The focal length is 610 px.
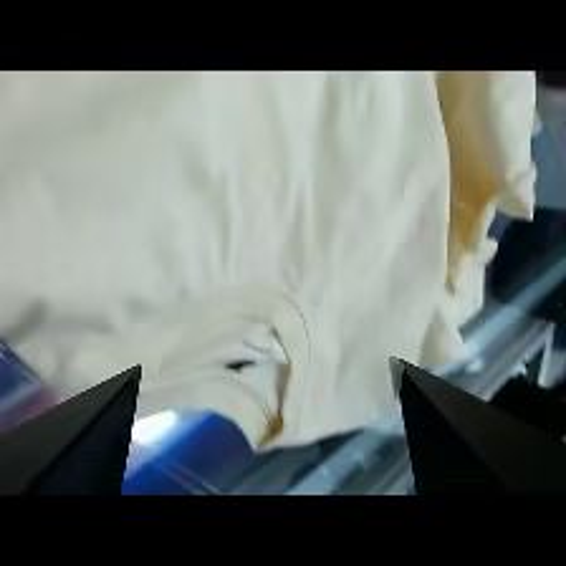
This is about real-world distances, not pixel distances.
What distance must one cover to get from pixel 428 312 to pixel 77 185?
1.179ft

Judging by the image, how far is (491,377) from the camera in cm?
73.9

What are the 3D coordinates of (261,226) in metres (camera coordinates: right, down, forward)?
(-0.001, -0.040, 0.367)

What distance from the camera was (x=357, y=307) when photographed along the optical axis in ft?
1.524

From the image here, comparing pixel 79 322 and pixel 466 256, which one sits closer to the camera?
pixel 79 322

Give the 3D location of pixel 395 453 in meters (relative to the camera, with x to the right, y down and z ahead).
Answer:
(0.128, 0.157, 0.592)

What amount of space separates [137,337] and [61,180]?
0.314 feet

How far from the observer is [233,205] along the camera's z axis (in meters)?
0.347

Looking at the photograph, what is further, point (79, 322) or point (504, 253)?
point (504, 253)

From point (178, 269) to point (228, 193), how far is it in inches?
2.05

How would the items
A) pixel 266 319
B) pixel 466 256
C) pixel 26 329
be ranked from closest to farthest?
pixel 26 329 → pixel 266 319 → pixel 466 256

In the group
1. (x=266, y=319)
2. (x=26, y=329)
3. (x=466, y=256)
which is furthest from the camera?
(x=466, y=256)

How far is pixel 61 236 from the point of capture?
27.7 cm

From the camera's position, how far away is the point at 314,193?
39.5cm

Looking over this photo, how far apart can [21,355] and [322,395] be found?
0.245m

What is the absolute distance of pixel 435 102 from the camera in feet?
1.554

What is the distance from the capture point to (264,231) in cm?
37.1

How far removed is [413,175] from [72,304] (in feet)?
0.964

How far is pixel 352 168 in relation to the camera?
41.6 centimetres

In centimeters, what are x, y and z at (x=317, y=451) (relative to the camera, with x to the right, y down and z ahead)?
(4.3, 12.8, 49.2)

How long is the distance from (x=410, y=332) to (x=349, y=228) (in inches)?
5.70

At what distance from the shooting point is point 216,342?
0.364m

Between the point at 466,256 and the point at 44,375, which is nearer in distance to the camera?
the point at 44,375
